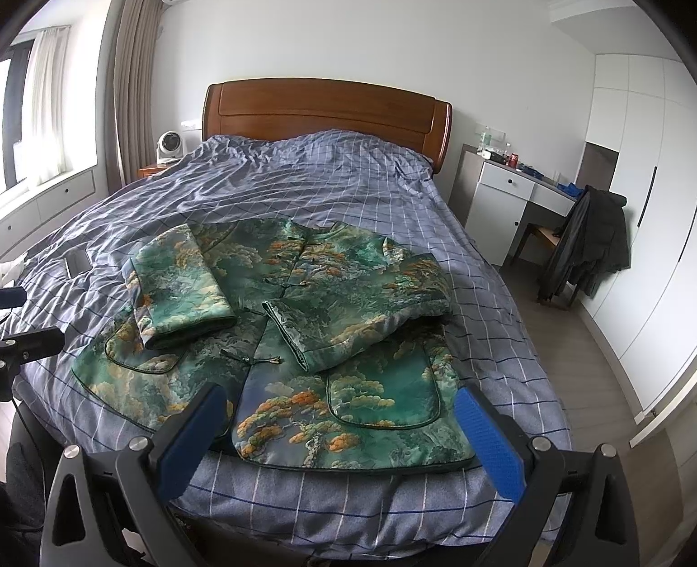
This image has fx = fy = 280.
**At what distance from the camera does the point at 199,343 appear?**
about 340mm

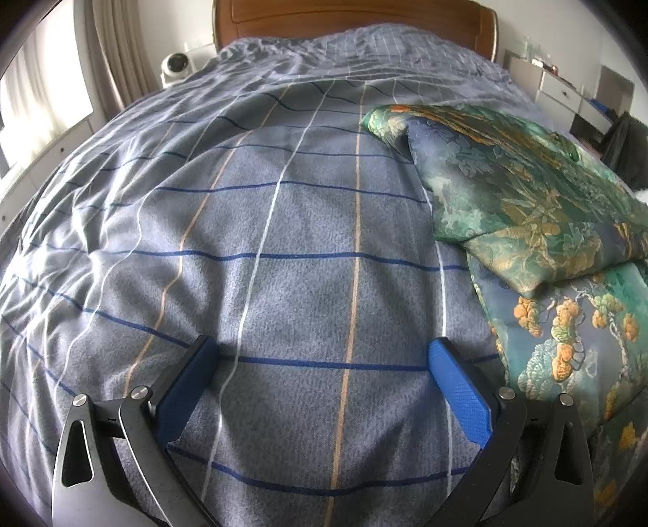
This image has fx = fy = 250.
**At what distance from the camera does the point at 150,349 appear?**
about 87mm

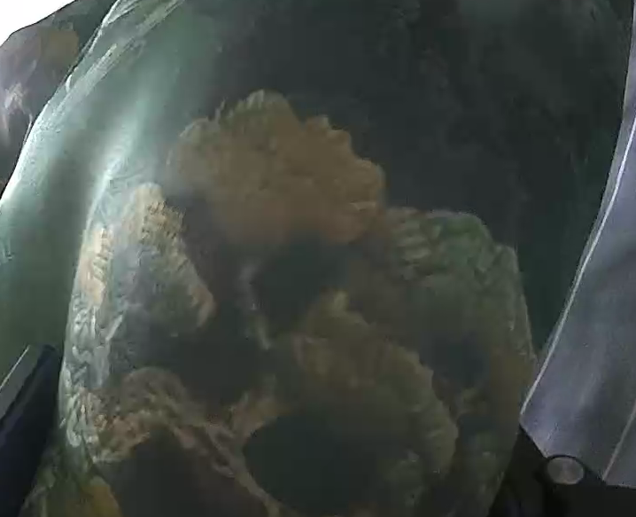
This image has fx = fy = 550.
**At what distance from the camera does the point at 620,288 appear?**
about 196mm

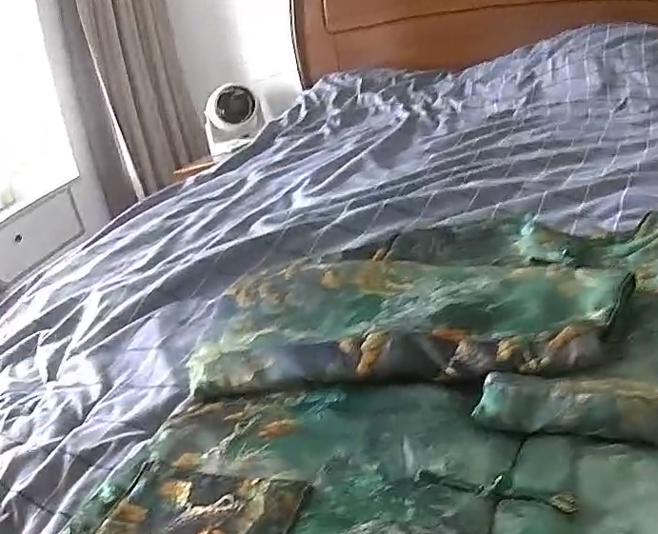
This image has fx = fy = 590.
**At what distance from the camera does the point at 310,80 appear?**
about 2174mm

